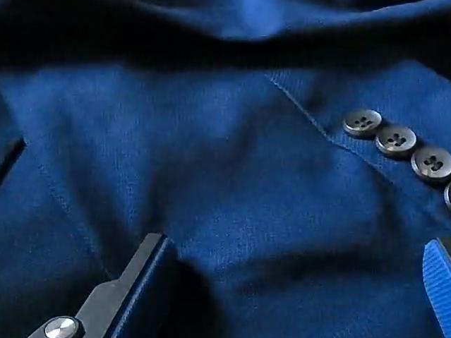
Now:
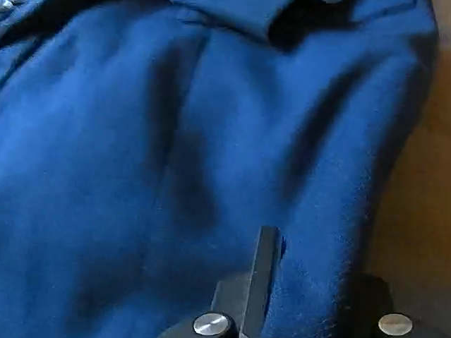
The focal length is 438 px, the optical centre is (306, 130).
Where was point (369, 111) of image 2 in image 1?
out of view
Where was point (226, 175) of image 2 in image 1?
out of view
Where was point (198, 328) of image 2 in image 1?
on the gripper
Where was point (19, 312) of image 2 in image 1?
out of view
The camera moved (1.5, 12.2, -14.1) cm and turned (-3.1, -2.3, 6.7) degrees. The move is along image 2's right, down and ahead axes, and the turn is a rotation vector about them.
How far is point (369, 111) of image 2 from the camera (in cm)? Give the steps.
Same point in image 1: out of view, so can't triangulate
Depth ≈ 14.3 cm
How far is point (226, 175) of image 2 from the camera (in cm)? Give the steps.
Same point in image 1: out of view, so can't triangulate
Depth ≈ 14.0 cm
